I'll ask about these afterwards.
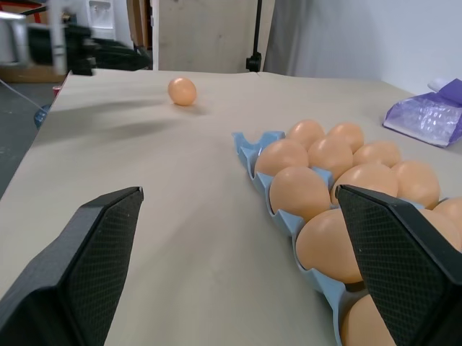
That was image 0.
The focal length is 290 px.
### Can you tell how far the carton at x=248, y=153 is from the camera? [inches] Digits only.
10.2

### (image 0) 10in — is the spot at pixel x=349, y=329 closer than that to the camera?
Yes.

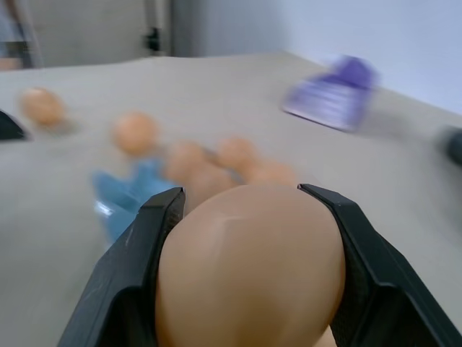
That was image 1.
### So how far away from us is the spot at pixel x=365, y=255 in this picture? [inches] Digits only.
2.4

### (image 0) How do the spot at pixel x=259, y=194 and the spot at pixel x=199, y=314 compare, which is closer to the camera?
spot at pixel x=199, y=314

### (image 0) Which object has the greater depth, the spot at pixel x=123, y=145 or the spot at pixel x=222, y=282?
spot at pixel x=123, y=145

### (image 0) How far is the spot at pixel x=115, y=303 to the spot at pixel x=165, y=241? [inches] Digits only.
4.9

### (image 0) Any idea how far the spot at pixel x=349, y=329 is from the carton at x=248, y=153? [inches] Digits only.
6.3

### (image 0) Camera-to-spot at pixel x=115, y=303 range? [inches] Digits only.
3.0

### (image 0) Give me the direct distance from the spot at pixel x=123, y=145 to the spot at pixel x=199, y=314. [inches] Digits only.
8.5

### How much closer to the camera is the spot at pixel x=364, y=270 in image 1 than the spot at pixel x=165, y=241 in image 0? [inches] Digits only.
5.5

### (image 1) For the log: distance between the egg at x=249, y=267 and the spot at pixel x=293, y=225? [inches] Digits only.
0.5

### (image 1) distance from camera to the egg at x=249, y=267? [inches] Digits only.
2.3

